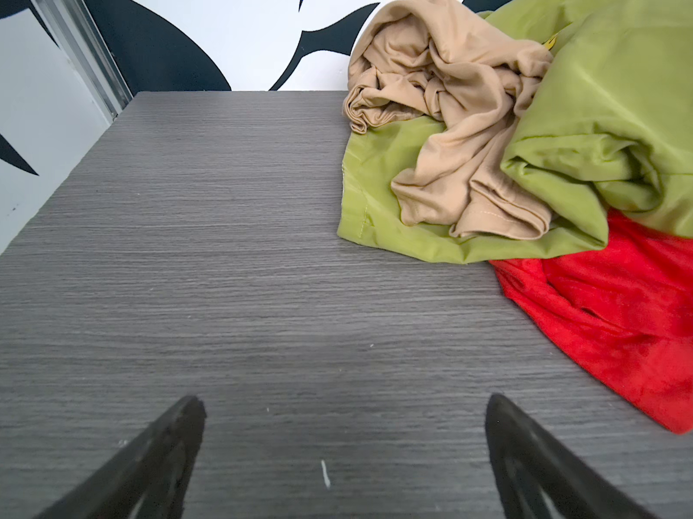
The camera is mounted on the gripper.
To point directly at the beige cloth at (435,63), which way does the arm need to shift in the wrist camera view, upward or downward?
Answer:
Go up.
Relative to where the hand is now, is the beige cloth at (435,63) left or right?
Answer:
Easy: right.
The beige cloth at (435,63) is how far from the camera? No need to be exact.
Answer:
0.26 m or so.
